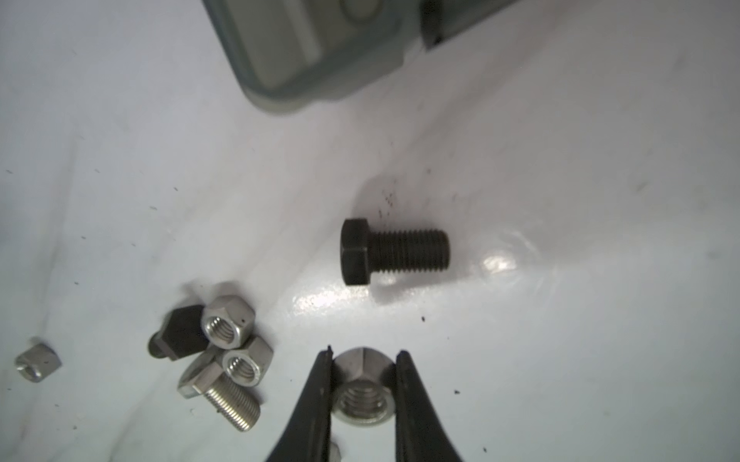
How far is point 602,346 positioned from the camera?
4.18 inches

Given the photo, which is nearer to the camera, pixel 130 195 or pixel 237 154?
pixel 237 154

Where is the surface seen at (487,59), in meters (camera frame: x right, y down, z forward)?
(0.041, -0.048, 0.084)

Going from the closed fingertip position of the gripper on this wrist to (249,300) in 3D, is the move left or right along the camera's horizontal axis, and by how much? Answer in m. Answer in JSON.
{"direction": "left", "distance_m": 0.060}

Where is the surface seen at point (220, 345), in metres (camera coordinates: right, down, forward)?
(-0.075, 0.063, 0.139)

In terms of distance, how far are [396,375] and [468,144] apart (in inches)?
3.06

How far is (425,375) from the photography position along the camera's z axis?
0.131 m

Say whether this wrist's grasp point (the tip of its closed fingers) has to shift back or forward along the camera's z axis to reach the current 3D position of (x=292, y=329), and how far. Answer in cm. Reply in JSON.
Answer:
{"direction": "forward", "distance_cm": 4.7}

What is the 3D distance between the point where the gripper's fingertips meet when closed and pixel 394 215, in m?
0.056

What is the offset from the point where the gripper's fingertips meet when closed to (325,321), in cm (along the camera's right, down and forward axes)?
(-1.7, -0.1, 4.0)

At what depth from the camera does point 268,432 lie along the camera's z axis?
0.573ft

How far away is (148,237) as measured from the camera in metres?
0.141

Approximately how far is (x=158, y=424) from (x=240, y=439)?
0.074m

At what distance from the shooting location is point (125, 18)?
0.345ft

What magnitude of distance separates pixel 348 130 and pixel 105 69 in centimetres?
11.3

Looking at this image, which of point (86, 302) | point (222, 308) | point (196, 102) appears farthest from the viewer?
point (86, 302)

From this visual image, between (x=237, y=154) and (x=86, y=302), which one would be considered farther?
(x=86, y=302)

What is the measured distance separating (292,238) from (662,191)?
138mm

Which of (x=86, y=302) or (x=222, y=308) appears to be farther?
(x=86, y=302)

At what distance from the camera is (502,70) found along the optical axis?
84 millimetres

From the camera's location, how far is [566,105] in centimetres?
8.3

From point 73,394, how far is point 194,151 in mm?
253

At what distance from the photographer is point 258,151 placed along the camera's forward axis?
111 millimetres

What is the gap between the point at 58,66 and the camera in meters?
0.119

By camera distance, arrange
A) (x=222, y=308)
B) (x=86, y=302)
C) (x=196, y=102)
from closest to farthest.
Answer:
(x=196, y=102), (x=222, y=308), (x=86, y=302)

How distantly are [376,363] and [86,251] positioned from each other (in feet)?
0.610

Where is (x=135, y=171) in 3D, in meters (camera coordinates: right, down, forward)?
(-0.112, -0.022, 0.128)
